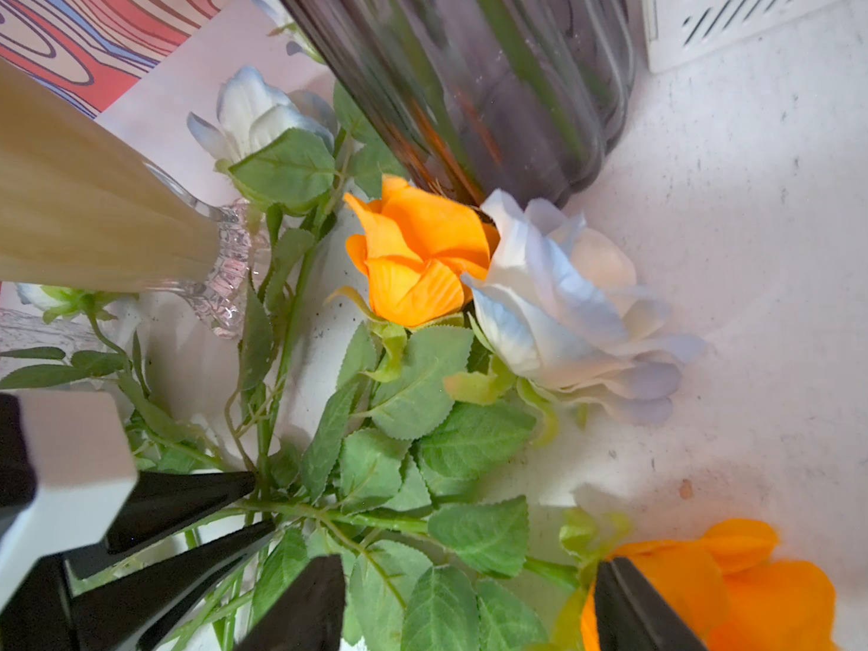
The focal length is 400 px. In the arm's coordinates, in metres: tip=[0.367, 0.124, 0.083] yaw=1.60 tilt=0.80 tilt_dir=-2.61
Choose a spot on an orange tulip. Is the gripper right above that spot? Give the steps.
Orange tulip: at (422, 242)
Where the gripper would land: (562, 525)
Error right in the image: about -0.039 m
Error up in the image: about 0.103 m
Image right, in the arm's axes = (cos(yaw), sin(yaw)) = (cos(1.60), sin(1.60)) = (-0.029, 1.000)
Image up, in the arm's axes = (-sin(yaw), cos(yaw)) = (-1.000, -0.029)
Move = error right * image right + error up * image up = -0.039 * (-0.029, 1.000) + 0.103 * (-1.000, -0.029) = (-0.102, -0.042) m
Goal = tip + move = (0.367, 0.124) + (-0.102, -0.042) = (0.265, 0.082) m
Length of the move = sqrt((-0.102)^2 + (-0.042)^2) = 0.110 m
Lined up (within 0.02 m)? 0.110 >= 0.02, so no
